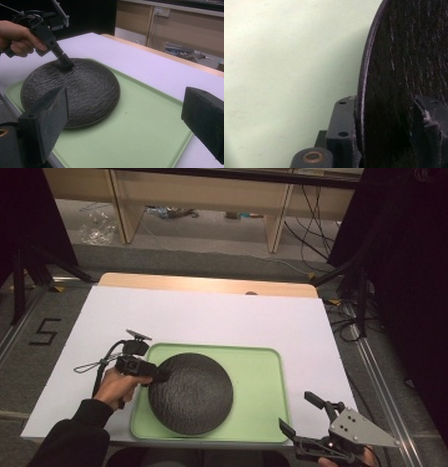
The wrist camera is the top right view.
**How far back from the lens is the surface at column 412, row 110? Answer in inches. Leave out the unit.**
4.3

**depth of the pale tray seen at column 253, row 48
Answer in inches. Leave out the unit.**
5.2

**Estimate the distance between the camera and the surface at column 297, row 94. Answer in inches. Leave out the unit.**
5.3

**checking depth order, the surface at column 388, row 19 or the surface at column 307, row 153 nearer the camera?**
surface at column 307, row 153

